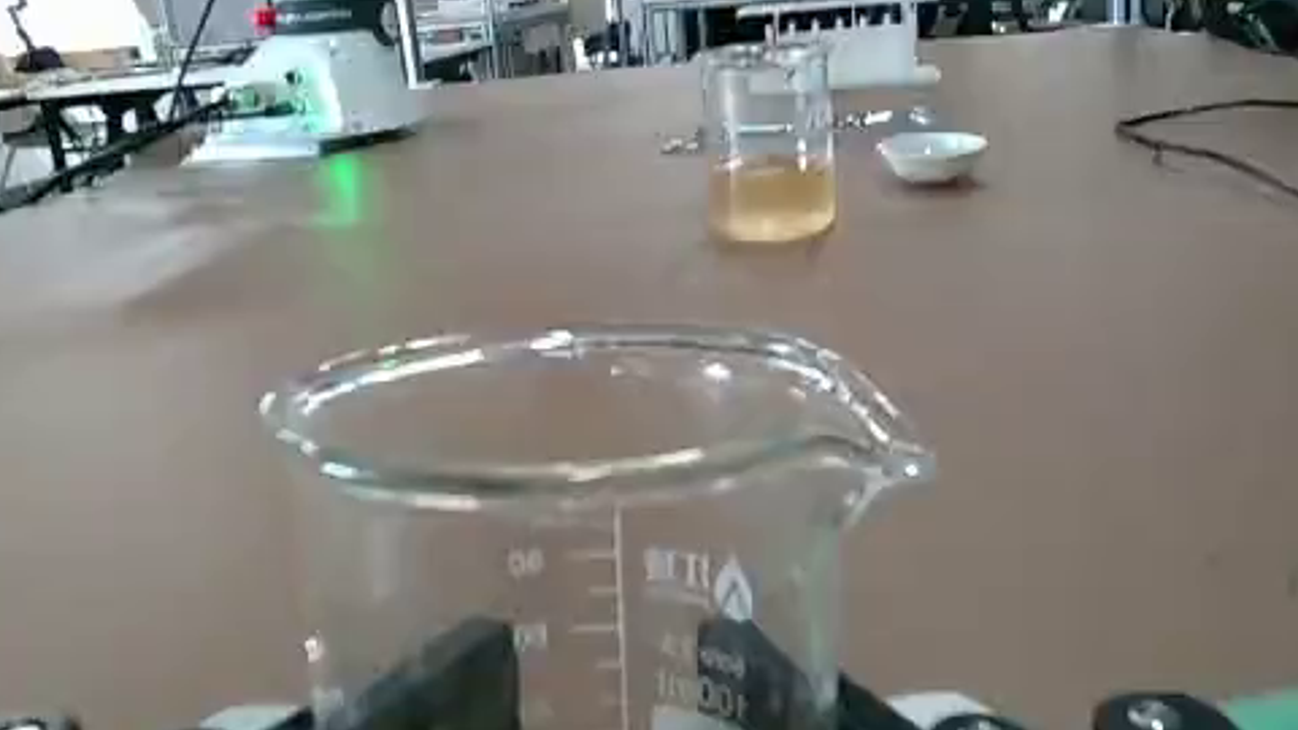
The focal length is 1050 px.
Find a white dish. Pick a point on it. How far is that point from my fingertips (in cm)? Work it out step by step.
Where the fingertips would meet: at (622, 612), depth ~ 15.6 cm
White dish: at (926, 158), depth ~ 64.9 cm
Ahead = object depth - fingertip depth = 64.9 - 15.6 = 49.3 cm
Right of the fingertips ~ 16.1 cm
Down from the fingertips ~ -10.9 cm
Total distance = sqrt(ahead**2 + right**2 + down**2) = sqrt(49.3**2 + 16.1**2 + (-10.9)**2) = 53.0 cm
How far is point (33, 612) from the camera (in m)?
0.27
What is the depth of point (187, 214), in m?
0.79
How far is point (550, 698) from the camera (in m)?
0.11
